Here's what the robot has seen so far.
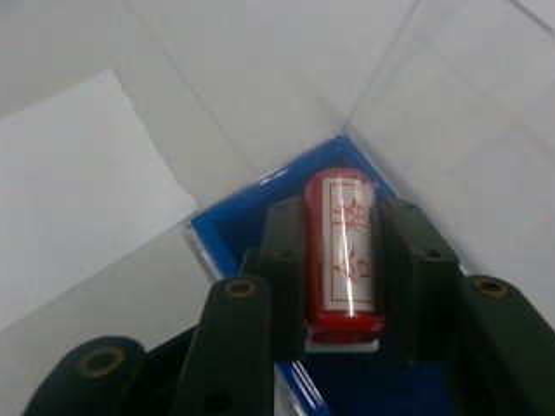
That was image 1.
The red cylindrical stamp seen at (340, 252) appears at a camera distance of 86 millimetres.
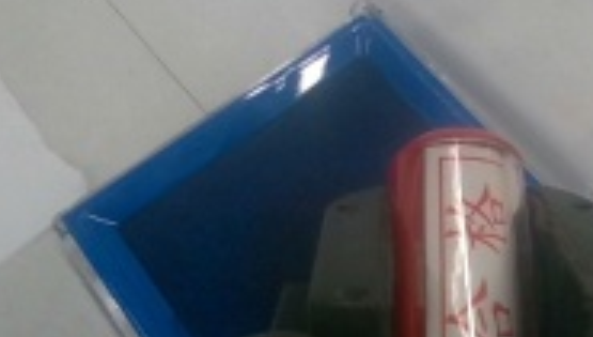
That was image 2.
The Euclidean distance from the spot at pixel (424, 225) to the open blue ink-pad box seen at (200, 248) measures 67 millimetres.
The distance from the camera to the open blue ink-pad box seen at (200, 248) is 146 millimetres.
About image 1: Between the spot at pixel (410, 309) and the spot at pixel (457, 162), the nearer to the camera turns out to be the spot at pixel (410, 309).
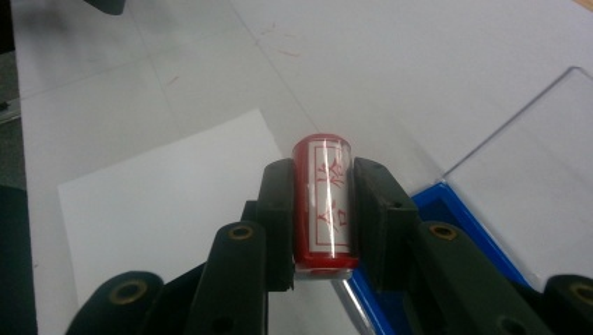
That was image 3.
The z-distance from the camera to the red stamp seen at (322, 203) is 88 millimetres.
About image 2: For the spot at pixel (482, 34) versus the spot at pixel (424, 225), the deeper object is the spot at pixel (482, 34).
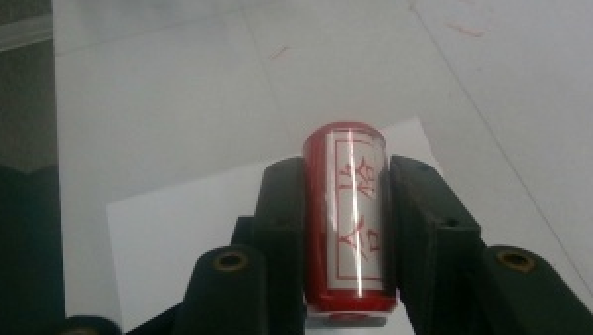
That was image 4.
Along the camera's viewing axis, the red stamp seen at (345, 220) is 88 millimetres out.
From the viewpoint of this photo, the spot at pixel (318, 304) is 83 millimetres away.
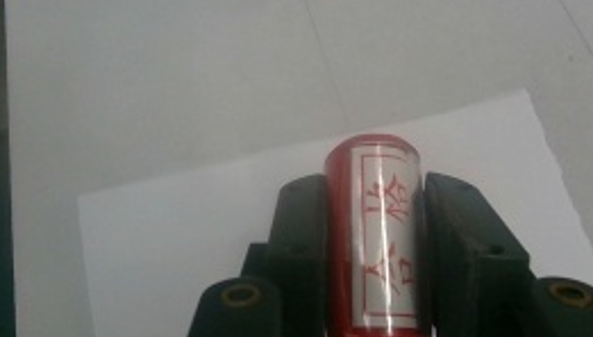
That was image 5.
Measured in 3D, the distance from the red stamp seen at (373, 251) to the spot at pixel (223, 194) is 76 millimetres.
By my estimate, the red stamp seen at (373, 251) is 86 millimetres from the camera.
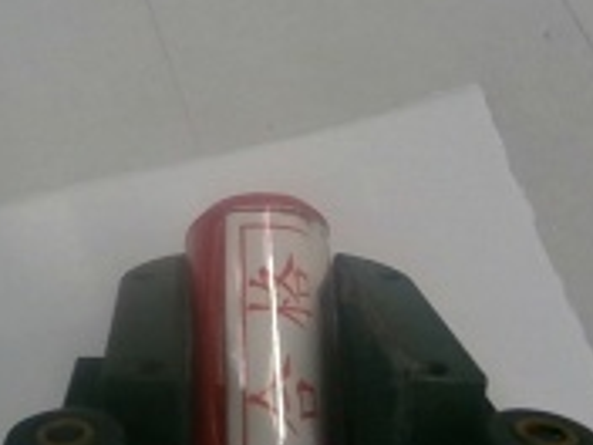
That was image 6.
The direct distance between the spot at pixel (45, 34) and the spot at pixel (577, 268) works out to 120 millimetres.
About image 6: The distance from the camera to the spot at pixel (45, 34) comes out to 157 millimetres.
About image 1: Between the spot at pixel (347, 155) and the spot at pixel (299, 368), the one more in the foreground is the spot at pixel (299, 368).
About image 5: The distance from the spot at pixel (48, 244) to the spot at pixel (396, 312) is 113 millimetres.
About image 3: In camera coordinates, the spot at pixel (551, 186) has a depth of 200 millimetres.
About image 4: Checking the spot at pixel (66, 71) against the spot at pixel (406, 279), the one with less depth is the spot at pixel (406, 279).
